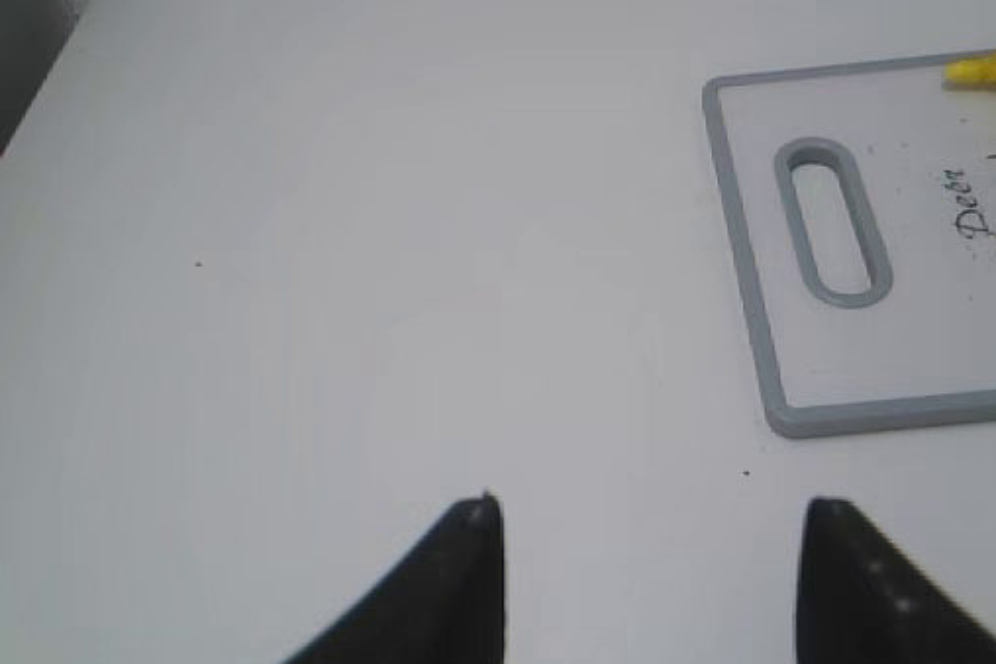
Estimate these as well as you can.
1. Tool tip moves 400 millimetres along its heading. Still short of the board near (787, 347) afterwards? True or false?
false
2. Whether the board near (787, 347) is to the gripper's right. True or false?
true
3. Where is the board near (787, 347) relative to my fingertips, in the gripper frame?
right: 62 millimetres; down: 83 millimetres; forward: 279 millimetres
